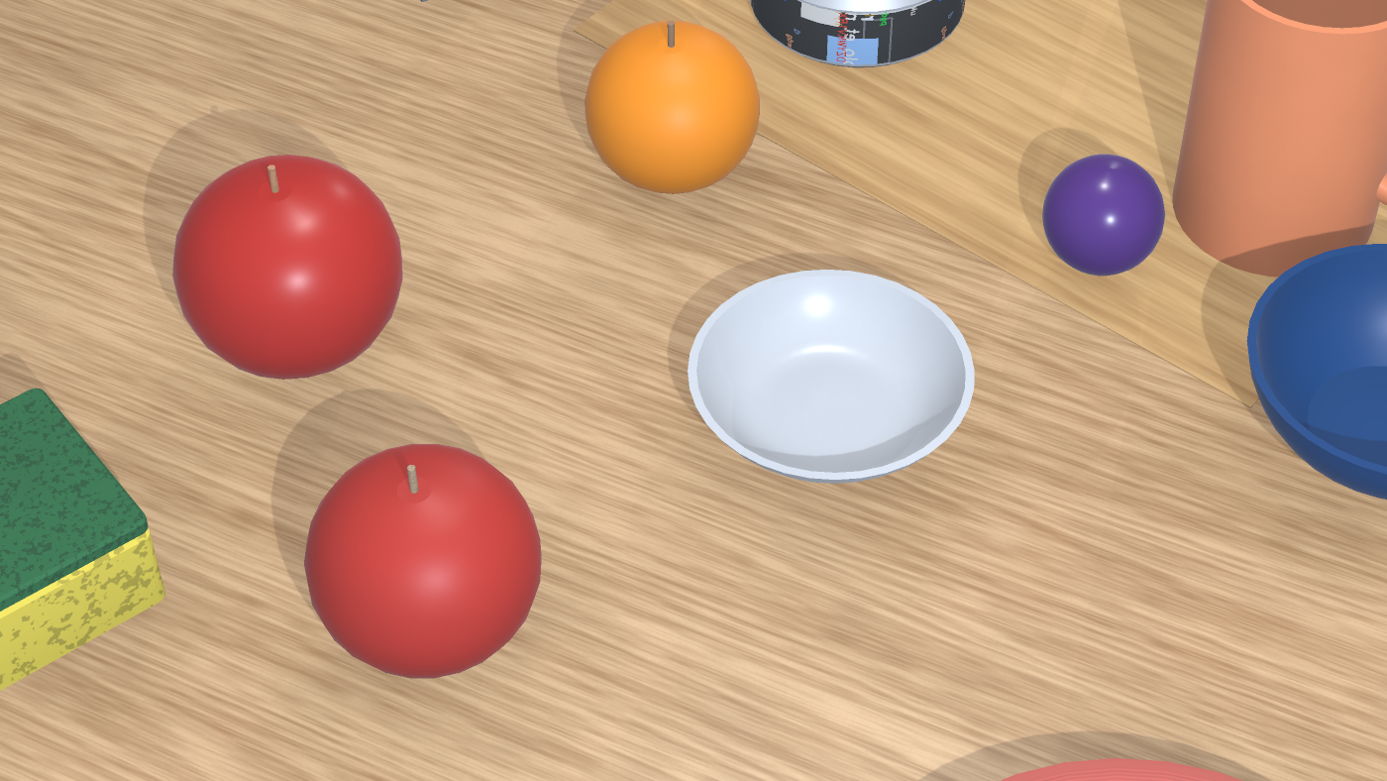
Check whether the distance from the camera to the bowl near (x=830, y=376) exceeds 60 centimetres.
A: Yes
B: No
A
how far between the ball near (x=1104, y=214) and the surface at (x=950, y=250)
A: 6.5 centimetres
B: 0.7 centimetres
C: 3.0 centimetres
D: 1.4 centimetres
A
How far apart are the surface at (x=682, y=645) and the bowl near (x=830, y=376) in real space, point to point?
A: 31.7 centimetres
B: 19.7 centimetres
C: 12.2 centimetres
C
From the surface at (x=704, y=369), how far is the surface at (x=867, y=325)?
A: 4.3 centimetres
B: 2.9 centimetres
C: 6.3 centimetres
C
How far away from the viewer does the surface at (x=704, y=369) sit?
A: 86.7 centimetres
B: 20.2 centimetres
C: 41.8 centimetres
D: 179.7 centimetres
A
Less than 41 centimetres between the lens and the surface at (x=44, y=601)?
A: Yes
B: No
B
